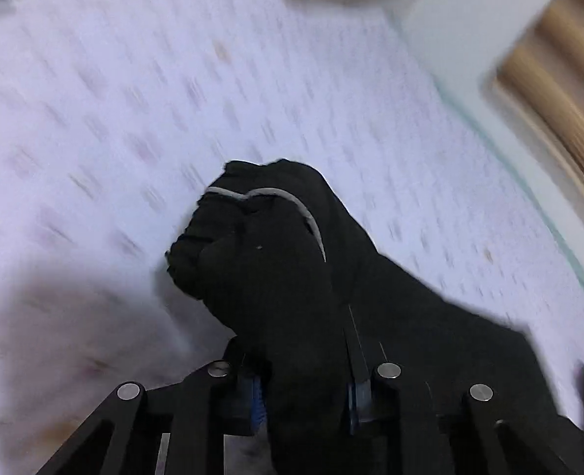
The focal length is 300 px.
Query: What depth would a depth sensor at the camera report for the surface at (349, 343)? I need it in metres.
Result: About 0.095 m
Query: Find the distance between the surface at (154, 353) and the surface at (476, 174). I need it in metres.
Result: About 0.549 m
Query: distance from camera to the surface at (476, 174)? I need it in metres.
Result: About 0.464 m
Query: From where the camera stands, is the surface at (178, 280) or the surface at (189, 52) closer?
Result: The surface at (178, 280)
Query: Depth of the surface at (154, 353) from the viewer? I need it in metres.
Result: About 0.116 m
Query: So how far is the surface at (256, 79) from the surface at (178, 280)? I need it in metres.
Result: About 0.237 m
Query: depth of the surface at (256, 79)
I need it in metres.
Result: About 0.281 m
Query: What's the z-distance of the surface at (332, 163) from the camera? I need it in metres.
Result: About 0.265 m
